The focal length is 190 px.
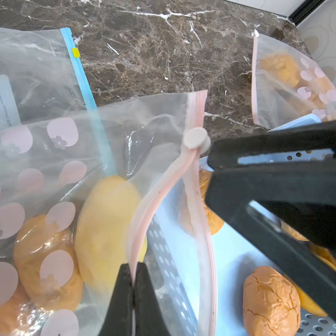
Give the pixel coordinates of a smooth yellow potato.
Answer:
(107, 221)

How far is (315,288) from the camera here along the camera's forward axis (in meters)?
0.08

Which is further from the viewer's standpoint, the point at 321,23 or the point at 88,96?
the point at 321,23

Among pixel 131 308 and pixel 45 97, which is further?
pixel 45 97

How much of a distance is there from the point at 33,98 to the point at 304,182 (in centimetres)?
27.8

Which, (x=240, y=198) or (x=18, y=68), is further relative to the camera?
(x=18, y=68)

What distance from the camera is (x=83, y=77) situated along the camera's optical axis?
0.852 feet

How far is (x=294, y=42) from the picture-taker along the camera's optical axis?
63.2cm

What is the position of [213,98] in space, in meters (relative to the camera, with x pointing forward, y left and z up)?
(0.391, -0.085, 0.127)

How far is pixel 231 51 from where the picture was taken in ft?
1.54

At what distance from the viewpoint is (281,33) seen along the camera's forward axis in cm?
61.7

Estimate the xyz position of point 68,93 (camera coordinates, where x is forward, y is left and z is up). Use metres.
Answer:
(0.241, 0.140, 0.098)

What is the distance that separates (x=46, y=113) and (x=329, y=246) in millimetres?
283

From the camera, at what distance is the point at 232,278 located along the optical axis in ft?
0.95

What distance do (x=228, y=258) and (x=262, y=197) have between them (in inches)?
10.02

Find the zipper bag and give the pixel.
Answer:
[5, 186]

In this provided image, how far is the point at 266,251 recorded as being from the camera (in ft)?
0.26

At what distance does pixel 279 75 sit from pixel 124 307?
0.50 meters

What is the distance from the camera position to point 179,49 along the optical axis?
1.267 ft
